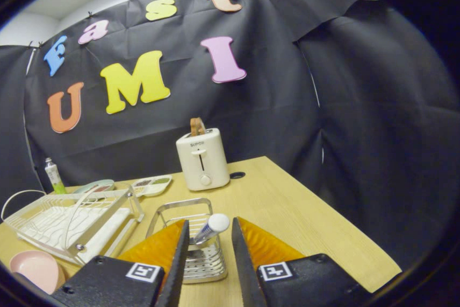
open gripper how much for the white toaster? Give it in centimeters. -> 11.4
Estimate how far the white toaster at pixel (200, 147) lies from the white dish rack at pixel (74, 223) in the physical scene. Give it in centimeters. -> 40.5
